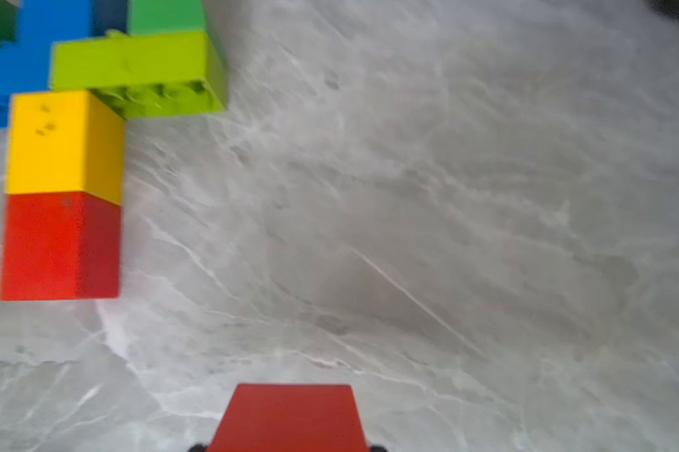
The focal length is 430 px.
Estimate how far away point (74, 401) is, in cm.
18.6
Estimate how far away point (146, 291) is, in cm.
18.9
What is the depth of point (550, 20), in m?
0.19
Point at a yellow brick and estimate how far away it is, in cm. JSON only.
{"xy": [67, 133], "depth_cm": 16.9}
